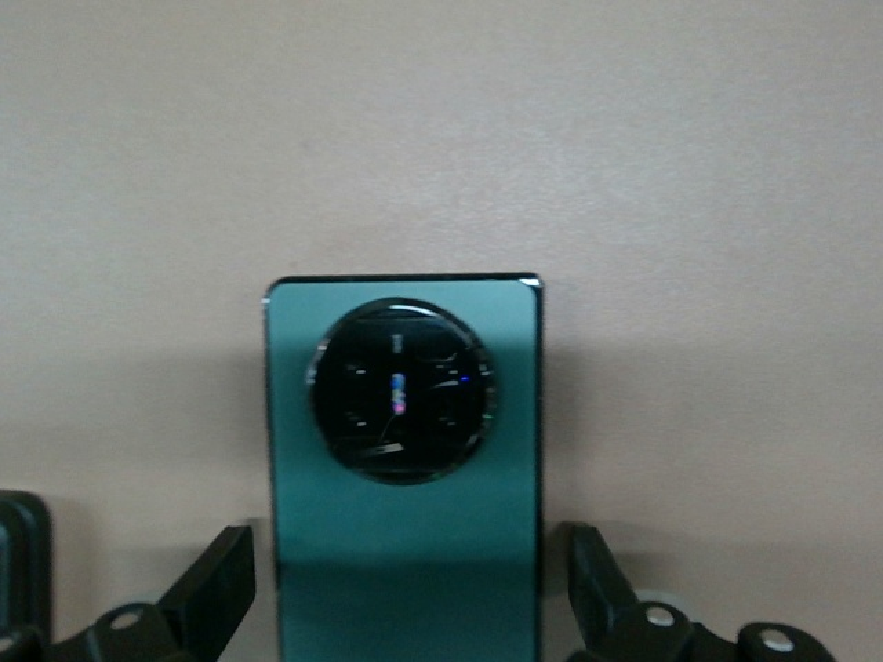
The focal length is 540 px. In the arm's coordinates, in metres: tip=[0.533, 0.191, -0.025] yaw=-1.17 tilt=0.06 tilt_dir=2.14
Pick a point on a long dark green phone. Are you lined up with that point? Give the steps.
Long dark green phone: pixel (403, 553)
Where the gripper would land: (412, 539)
Error right in the picture ≈ 0.002 m
Error up in the picture ≈ 0.010 m (as if seen from straight overhead; perspective puts the point's pixel below the landing spot)
Picture right, in the arm's axes = (cos(yaw), sin(yaw)) = (cos(-1.17), sin(-1.17)) = (0.390, -0.921)
Picture up, in the arm's axes = (-sin(yaw), cos(yaw)) = (0.921, 0.390)
Move = error right * picture right + error up * picture up = 0.002 * (0.390, -0.921) + 0.010 * (0.921, 0.390) = (0.010, 0.002) m
Target = tip + move = (0.533, 0.191) + (0.010, 0.002) = (0.543, 0.193) m
Length of the move = sqrt(0.010^2 + 0.002^2) = 0.010 m
Lined up (within 0.02 m)? 0.010 < 0.02, so yes
